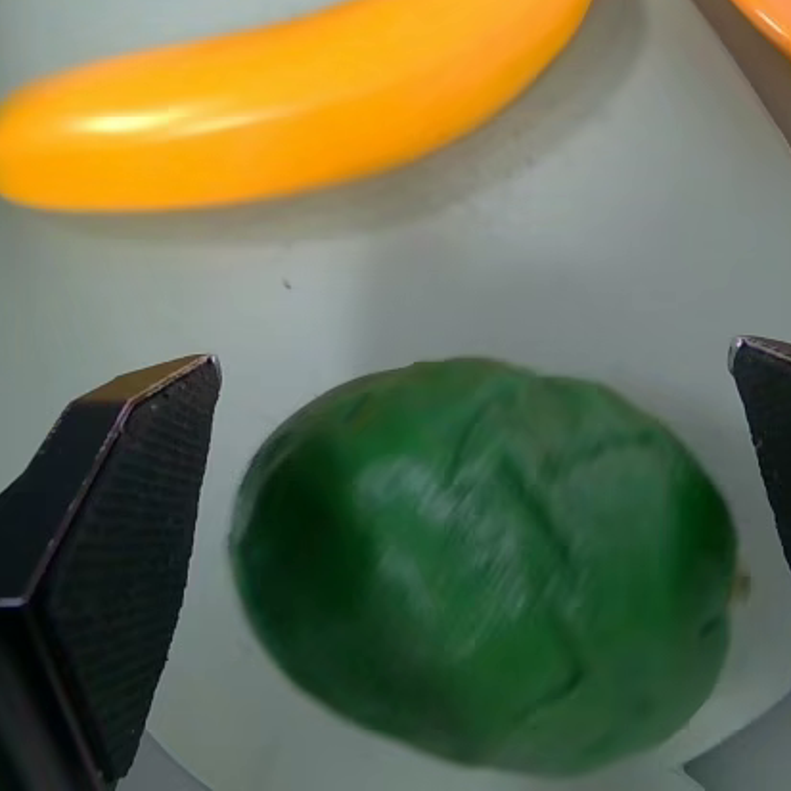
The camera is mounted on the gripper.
Wider than 3 in? I mean the green fruit. -> No.
camera to the green fruit distance pls
Reply in plain English. -> 3.2 in from the camera.
